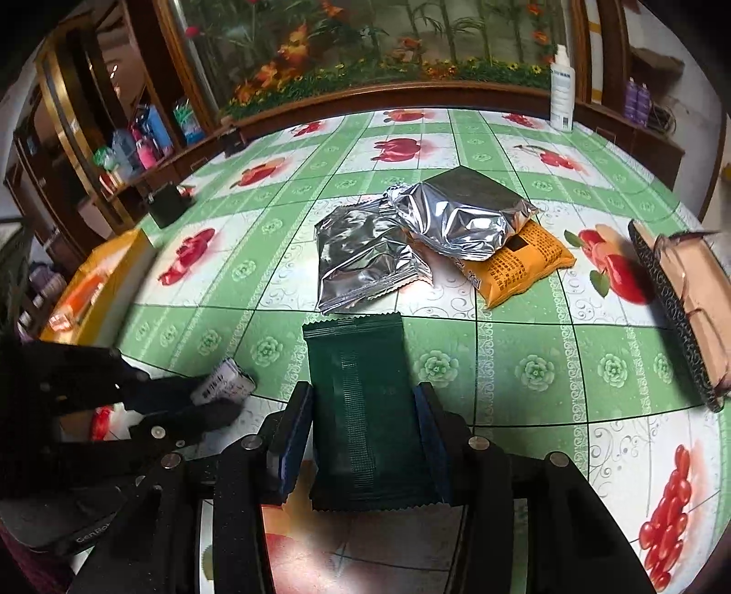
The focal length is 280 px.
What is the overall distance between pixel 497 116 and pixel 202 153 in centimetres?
141.1

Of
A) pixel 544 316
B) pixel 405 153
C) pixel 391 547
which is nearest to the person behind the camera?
pixel 391 547

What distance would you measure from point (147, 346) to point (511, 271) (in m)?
0.279

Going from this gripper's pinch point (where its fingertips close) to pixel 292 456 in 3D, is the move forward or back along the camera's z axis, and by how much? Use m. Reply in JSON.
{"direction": "back", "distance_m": 0.049}

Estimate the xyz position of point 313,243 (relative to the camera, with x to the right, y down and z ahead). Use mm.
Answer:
(-38, -57, 217)

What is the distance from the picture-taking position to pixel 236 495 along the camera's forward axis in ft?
0.181

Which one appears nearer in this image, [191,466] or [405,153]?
[191,466]

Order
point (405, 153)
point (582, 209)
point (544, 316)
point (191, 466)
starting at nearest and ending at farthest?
point (191, 466)
point (544, 316)
point (582, 209)
point (405, 153)

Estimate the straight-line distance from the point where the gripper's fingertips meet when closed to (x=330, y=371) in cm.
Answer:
1.9

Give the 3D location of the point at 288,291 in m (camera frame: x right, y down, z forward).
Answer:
(-0.050, -0.016, 0.189)

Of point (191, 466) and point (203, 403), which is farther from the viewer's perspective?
point (203, 403)

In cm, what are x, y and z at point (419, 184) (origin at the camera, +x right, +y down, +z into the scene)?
(3.4, -7.7, 15.1)

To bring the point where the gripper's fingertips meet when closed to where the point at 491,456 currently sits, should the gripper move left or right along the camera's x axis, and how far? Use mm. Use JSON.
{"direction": "right", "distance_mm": 37}

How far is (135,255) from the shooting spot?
0.245 m

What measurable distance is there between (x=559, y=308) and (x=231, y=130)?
659mm

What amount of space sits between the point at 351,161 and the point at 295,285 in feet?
0.706

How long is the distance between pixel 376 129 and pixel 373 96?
0.794 m

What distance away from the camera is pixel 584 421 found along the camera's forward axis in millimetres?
97

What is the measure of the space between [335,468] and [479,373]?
0.081m

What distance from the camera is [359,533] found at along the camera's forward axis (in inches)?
3.70

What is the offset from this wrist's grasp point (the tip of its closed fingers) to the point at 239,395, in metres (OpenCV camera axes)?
(-0.067, 0.007, 0.008)

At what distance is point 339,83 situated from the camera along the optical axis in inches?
35.98

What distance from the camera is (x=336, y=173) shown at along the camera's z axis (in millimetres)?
297

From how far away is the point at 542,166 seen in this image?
0.792 feet

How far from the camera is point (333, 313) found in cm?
16.8

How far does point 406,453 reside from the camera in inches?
4.13

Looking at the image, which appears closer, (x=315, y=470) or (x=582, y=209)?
(x=315, y=470)
